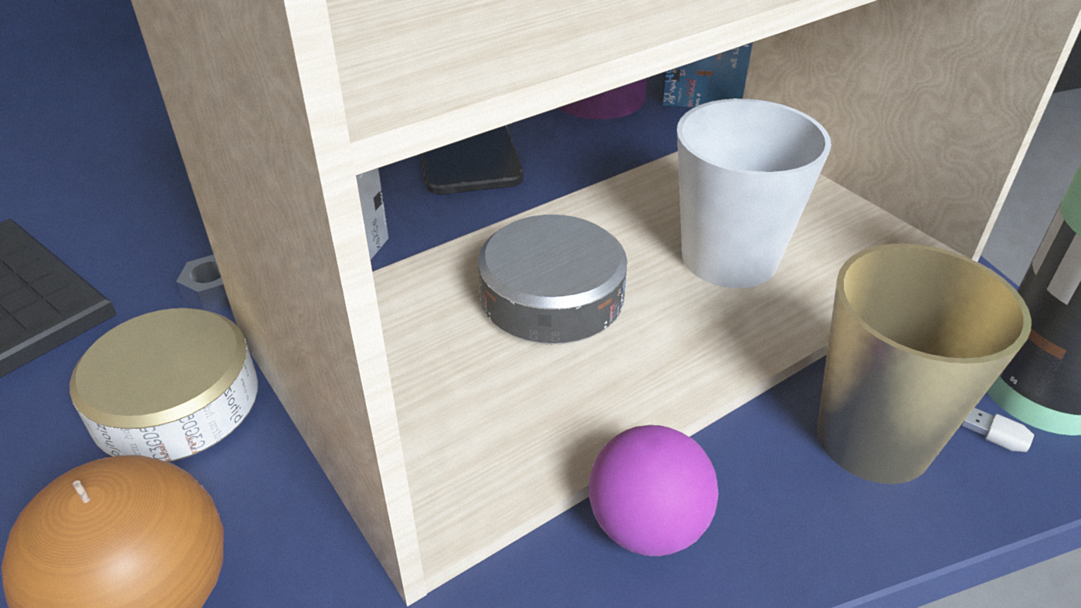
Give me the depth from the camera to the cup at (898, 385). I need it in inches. 13.9
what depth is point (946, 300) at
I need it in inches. 15.6
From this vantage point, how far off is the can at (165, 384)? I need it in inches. 16.0
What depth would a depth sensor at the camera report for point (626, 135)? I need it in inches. 26.0
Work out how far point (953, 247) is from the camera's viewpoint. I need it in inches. 20.9
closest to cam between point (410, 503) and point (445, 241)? point (410, 503)
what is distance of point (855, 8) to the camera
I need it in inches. 20.6
